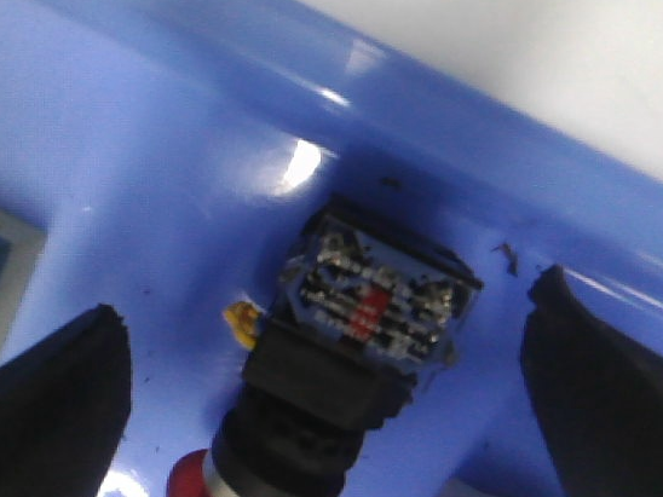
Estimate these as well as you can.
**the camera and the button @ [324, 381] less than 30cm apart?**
Yes.

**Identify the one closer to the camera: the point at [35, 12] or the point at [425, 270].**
point at [425, 270]

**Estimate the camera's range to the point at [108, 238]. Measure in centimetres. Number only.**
14.5

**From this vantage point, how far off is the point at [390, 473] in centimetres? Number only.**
15.5

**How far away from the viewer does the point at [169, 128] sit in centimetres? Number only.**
13.9

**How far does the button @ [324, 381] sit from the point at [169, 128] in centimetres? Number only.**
6.9

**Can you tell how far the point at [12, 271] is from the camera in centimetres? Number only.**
13.6

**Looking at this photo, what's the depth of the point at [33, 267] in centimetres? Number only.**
14.5

